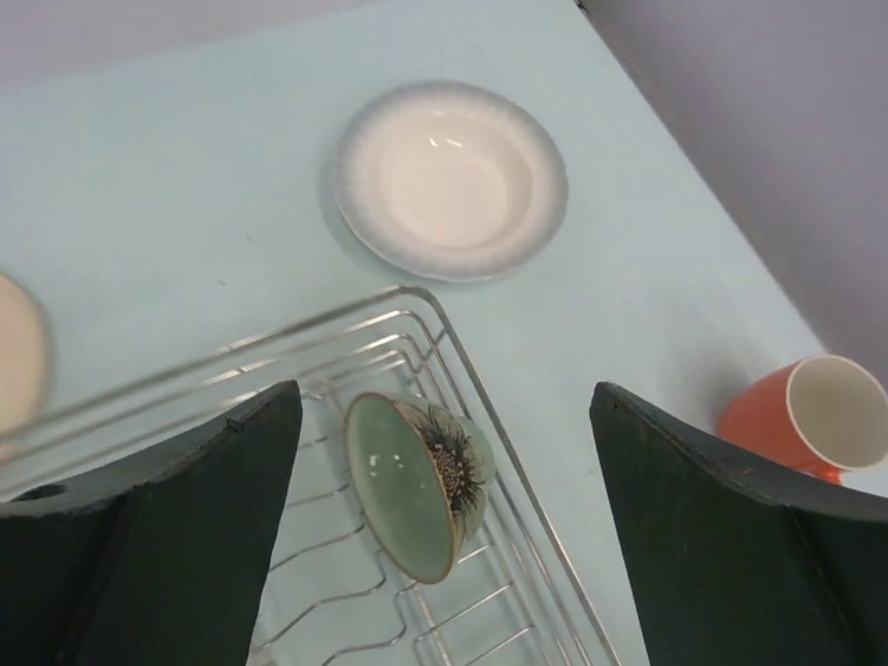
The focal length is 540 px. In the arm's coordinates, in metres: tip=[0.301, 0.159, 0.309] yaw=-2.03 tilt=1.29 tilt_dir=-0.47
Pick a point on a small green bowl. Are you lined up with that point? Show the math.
Small green bowl: pixel (418, 504)
Where the gripper would land if it went straight down: (435, 479)
Error right in the picture ≈ -0.009 m
Error up in the picture ≈ -0.009 m
Picture right, in the arm's axes = (cos(yaw), sin(yaw)) = (cos(-2.03), sin(-2.03)) = (-0.443, -0.896)
Picture up, in the arm's axes = (-sin(yaw), cos(yaw)) = (0.896, -0.443)
Move = error right × picture right + error up × picture up = -0.009 × (-0.443, -0.896) + (-0.009) × (0.896, -0.443) = (-0.004, 0.012) m
Goal = tip + move = (0.301, 0.159) + (-0.004, 0.012) = (0.297, 0.171) m
Distance to move = √((-0.004)² + 0.012²) = 0.013 m
Lined up (within 0.02 m)? 0.013 < 0.02, so yes
